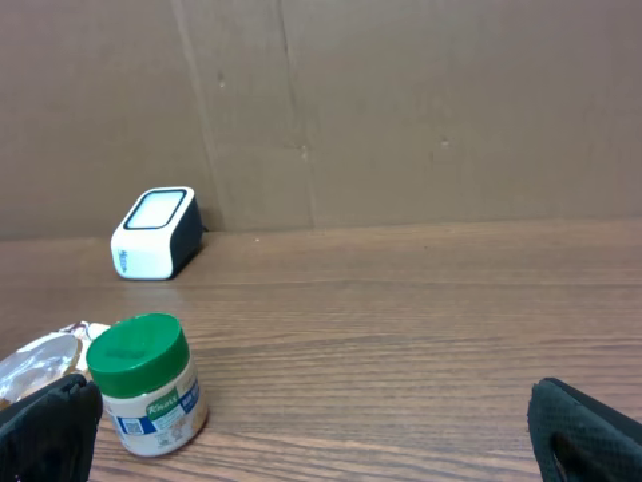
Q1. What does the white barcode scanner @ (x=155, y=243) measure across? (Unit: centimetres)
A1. 11.5cm wide.

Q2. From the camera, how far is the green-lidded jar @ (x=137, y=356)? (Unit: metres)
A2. Roughly 0.290m.

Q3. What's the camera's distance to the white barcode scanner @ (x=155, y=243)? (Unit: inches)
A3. It's roughly 21.9in from the lens.

